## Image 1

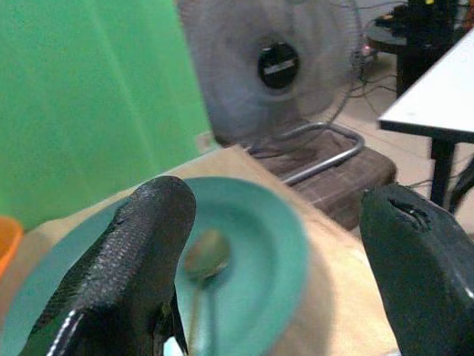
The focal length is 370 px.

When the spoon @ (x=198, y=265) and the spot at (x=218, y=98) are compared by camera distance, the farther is the spot at (x=218, y=98).
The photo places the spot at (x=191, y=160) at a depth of 19.1 inches.
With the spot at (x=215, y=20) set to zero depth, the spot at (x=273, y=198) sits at -14.6 inches.
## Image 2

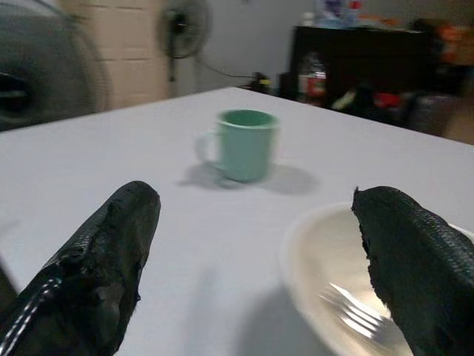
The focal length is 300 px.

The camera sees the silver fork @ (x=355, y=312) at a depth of 7.6 inches.
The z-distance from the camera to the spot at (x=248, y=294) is 8.9 inches.
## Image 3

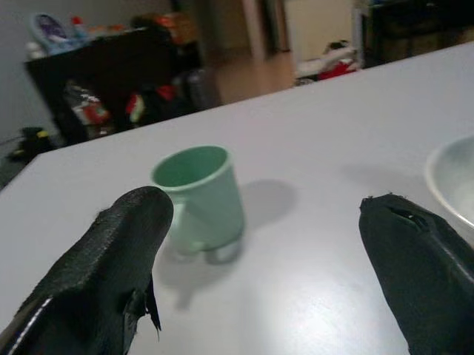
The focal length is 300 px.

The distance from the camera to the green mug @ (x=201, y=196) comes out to 10.5 inches.
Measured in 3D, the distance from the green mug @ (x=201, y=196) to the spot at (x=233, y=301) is 3.6 inches.
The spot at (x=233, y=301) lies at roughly 9.8 inches from the camera.
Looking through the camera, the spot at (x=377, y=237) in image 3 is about 3.5 inches away.
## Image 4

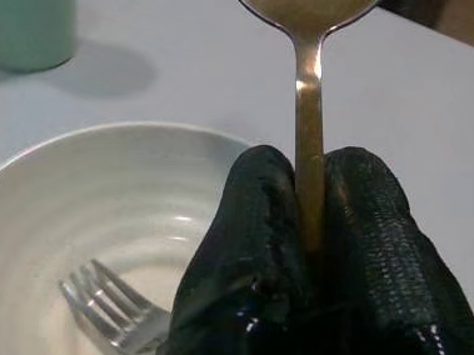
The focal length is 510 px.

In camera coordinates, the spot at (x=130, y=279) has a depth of 9.4 inches.
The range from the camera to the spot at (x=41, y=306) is 8.4 inches.
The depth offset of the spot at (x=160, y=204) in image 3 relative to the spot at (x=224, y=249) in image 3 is -8.1 inches.
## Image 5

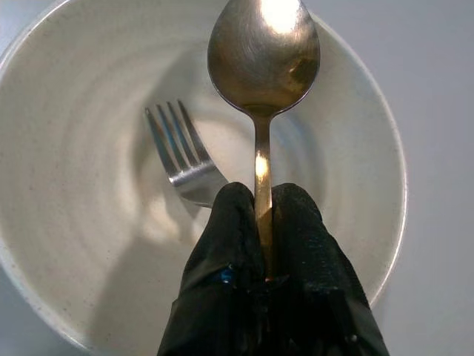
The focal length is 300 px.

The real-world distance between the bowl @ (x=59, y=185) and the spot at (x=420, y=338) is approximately 7.8 inches.
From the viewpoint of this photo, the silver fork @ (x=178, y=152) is 5.6 inches away.
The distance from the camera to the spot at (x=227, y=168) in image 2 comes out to 15.2 inches.
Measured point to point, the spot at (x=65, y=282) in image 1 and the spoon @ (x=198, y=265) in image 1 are 9.5 inches apart.
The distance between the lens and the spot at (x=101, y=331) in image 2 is 2.5 inches.
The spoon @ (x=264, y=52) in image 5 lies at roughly 4.2 inches from the camera.
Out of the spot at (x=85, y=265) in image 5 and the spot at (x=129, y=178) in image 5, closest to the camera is the spot at (x=85, y=265) in image 5.
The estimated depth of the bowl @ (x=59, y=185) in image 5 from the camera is 4.3 inches.
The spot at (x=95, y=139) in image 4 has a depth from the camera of 9.3 inches.
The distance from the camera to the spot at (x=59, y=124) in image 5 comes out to 4.4 inches.
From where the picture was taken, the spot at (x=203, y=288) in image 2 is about 9.1 inches away.
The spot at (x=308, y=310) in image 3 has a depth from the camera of 9.0 inches.
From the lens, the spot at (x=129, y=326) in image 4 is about 8.6 inches away.
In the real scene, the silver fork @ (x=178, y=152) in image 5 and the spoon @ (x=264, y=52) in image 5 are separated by 2.4 inches, point to point.
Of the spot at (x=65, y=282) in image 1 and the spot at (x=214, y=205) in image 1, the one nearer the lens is the spot at (x=65, y=282) in image 1.
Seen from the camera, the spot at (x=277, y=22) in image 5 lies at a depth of 4.2 inches.
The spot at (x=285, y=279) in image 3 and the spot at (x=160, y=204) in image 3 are 7.4 inches apart.
